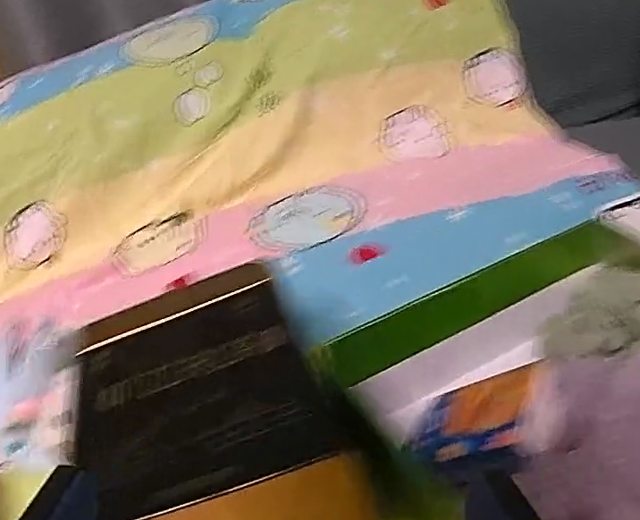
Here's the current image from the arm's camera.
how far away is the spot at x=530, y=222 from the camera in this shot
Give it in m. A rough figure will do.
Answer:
Estimated at 0.44 m.
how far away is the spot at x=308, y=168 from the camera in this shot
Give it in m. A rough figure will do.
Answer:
Estimated at 0.58 m.
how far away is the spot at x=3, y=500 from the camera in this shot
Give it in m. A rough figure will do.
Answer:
Estimated at 0.30 m.
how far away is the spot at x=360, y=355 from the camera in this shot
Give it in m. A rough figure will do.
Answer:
Estimated at 0.27 m.
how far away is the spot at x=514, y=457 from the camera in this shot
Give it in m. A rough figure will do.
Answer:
Estimated at 0.20 m.
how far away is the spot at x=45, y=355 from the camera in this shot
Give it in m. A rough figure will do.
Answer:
Estimated at 0.30 m.
